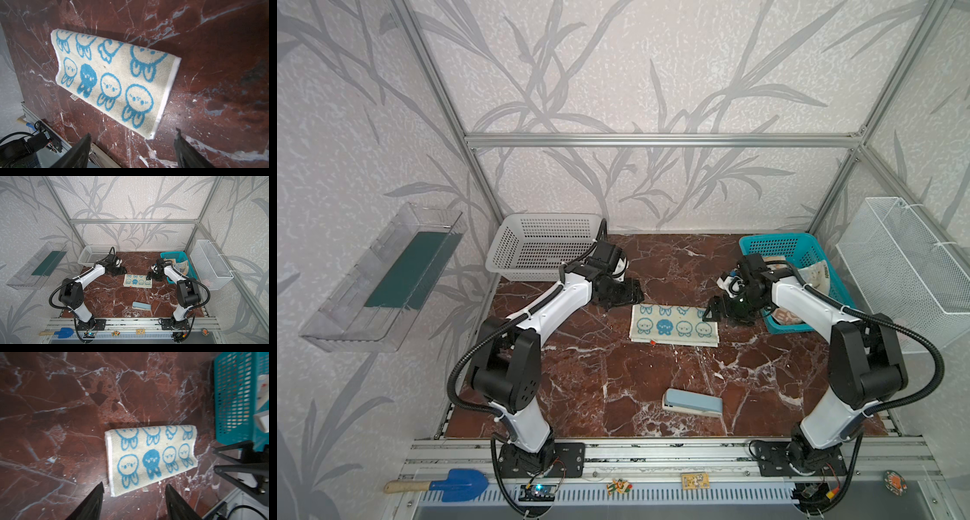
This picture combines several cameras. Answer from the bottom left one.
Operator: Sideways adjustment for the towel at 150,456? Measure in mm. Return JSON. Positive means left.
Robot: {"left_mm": -41}
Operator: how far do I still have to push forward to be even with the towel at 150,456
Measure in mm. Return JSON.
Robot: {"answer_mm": 123}
